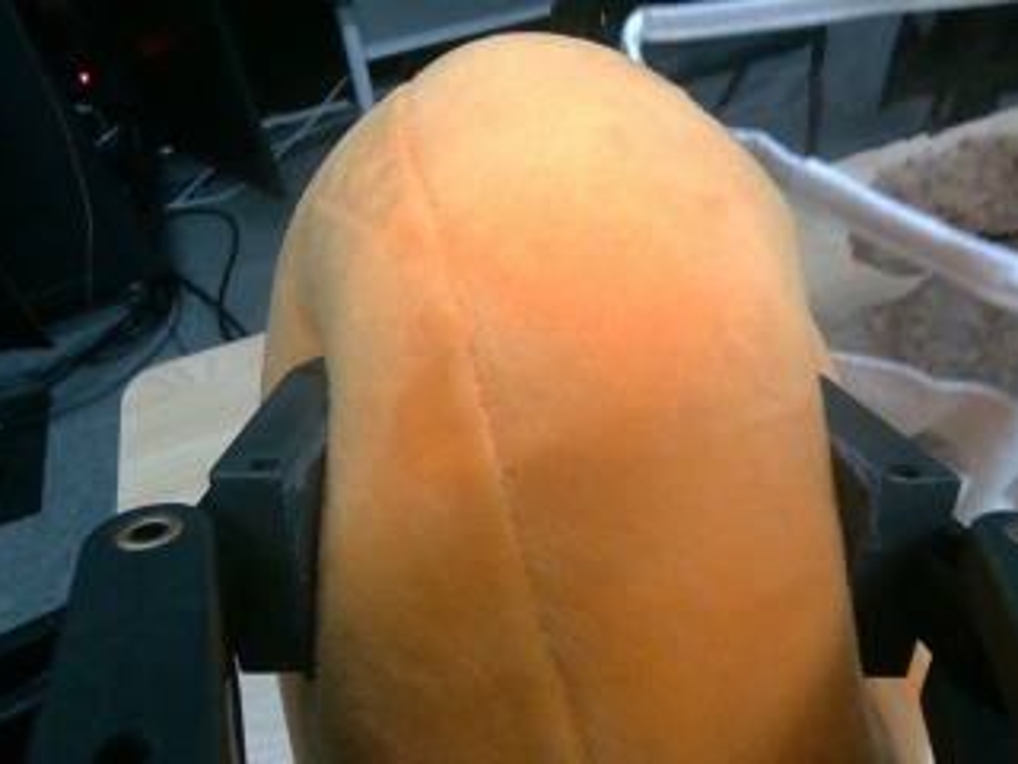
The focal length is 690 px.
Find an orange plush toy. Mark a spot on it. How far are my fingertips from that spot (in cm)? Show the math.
Where the fingertips would meet: pixel (545, 428), depth ~ 11.4 cm
Orange plush toy: pixel (586, 609), depth ~ 6.9 cm
Forward = object depth - fingertip depth = 6.9 - 11.4 = -4.5 cm
Right of the fingertips ~ 0.0 cm
Down from the fingertips ~ 1.5 cm
Total distance = sqrt(forward**2 + right**2 + down**2) = sqrt((-4.5)**2 + 0.0**2 + 1.5**2) = 4.7 cm
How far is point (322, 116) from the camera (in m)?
1.926
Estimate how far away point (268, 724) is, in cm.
29.6
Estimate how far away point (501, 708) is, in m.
0.069
